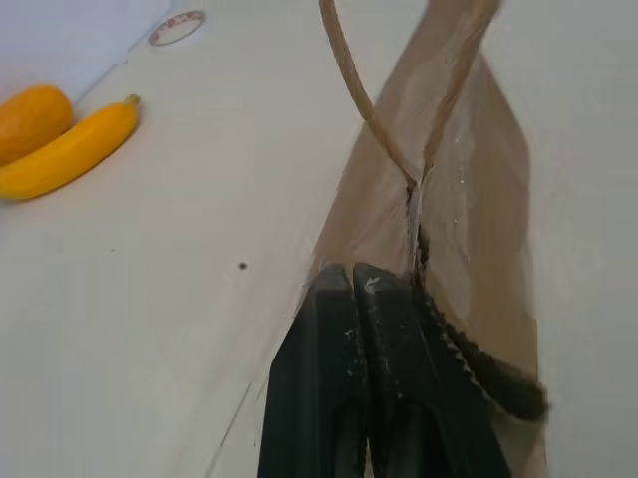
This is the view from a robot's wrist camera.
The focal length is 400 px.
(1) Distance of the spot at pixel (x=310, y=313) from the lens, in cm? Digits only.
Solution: 7.0
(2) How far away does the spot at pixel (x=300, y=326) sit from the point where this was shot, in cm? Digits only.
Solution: 6.9
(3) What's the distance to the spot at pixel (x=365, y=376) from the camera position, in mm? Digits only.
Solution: 58
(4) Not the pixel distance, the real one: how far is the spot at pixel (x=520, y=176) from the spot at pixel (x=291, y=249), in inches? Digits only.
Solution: 5.5
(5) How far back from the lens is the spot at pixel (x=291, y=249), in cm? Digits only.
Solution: 25.4
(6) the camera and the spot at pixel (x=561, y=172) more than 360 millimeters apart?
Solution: No.
